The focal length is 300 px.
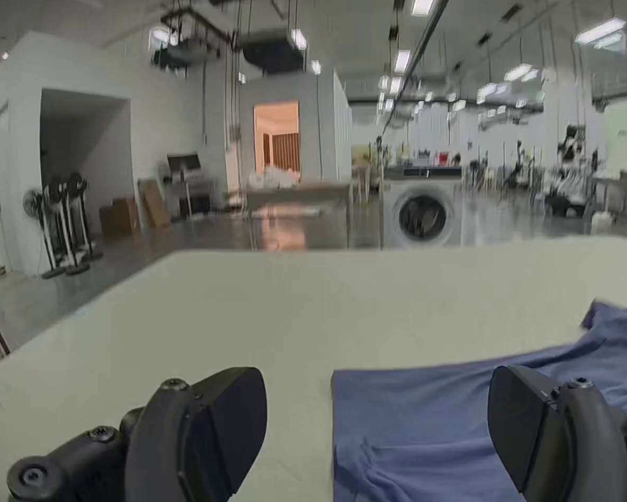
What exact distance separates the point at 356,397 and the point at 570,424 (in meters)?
0.35

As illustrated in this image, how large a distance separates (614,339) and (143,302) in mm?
1076

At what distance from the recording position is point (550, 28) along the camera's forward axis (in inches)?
163.22

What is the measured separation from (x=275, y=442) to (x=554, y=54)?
841.3 cm

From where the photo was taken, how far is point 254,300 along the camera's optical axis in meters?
0.74

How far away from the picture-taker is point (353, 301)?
689mm

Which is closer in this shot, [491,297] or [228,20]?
[491,297]

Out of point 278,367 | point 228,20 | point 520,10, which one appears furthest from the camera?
point 520,10

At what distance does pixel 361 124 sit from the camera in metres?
8.06

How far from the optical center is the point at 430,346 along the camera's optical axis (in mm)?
484

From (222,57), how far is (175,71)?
1139 mm

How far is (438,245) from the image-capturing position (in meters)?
2.07

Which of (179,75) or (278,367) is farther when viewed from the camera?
(179,75)

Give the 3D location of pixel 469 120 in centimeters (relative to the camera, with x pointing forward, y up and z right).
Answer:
(717.0, 377.6, 434.9)

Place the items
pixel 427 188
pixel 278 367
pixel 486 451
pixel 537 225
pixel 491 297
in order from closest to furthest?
pixel 486 451 < pixel 278 367 < pixel 491 297 < pixel 427 188 < pixel 537 225

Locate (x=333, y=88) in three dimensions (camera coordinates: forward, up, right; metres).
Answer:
(6.362, 3.813, 0.331)

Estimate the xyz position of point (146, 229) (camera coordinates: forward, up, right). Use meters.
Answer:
(5.159, 0.353, -3.167)

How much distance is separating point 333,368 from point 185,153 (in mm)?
6815

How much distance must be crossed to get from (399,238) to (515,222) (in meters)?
2.85

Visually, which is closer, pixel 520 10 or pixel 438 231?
pixel 438 231

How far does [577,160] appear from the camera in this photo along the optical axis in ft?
11.01

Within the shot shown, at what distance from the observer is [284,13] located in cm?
660.7

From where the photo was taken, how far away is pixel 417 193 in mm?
2003
